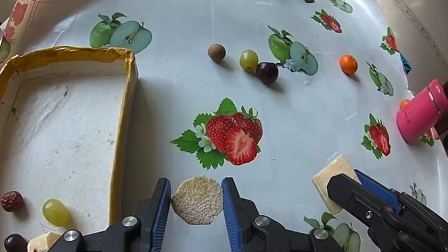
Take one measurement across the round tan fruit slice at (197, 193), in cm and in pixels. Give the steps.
Actual span ≈ 2.9 cm
Opposite edges: (197, 175), (197, 225)
Apparent span = 225 − 175 = 50 px
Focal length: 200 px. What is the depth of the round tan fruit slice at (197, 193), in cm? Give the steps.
Depth = focal length × actual span / apparent span = 200 × 2.9 / 50 = 11.6 cm
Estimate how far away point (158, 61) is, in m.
0.224
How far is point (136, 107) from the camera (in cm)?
20.0
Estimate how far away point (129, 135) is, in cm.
18.7
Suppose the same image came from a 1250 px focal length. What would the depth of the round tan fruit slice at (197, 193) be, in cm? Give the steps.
Depth = focal length × actual span / apparent span = 1250 × 2.9 / 50 = 72.5 cm
